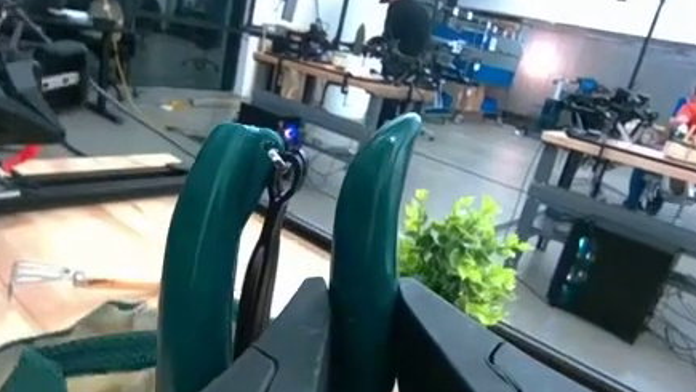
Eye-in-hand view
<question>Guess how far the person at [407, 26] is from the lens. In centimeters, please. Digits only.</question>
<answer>383.9</answer>
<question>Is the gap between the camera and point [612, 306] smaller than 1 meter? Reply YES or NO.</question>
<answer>NO</answer>
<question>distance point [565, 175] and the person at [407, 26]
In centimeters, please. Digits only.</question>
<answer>156.6</answer>
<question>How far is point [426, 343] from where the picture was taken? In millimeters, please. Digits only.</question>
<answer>79</answer>
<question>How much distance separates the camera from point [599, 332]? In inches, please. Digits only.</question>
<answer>102.6</answer>
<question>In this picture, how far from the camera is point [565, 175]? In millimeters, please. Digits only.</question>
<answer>3119</answer>
